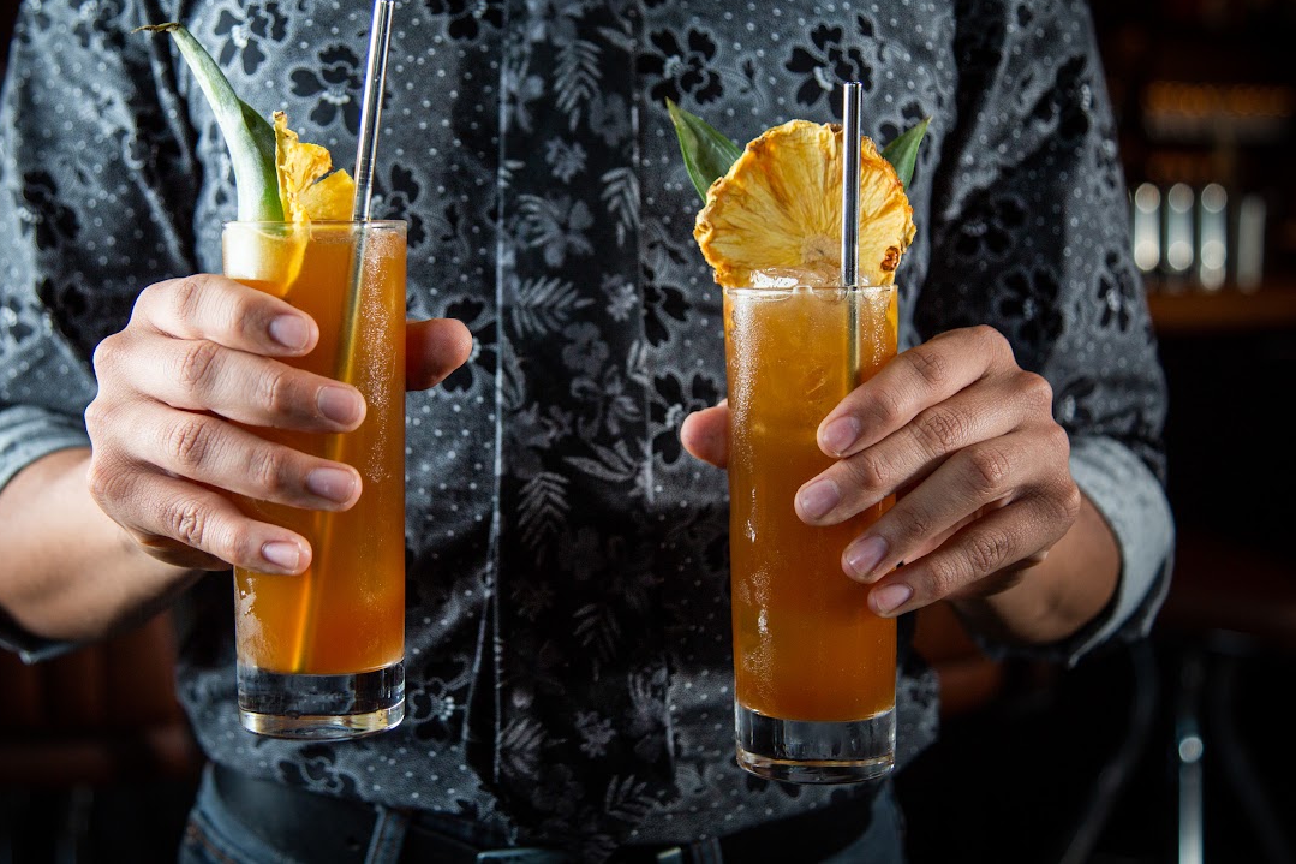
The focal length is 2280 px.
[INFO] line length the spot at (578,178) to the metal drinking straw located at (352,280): 12.4 centimetres
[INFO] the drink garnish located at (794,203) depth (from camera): 71.0 centimetres
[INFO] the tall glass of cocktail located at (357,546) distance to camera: 72.1 centimetres
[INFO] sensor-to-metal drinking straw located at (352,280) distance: 71.5 centimetres
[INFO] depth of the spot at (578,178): 80.7 centimetres
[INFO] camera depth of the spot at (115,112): 84.6 centimetres
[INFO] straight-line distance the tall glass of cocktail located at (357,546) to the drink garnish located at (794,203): 17.5 centimetres
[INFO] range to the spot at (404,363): 73.4 centimetres
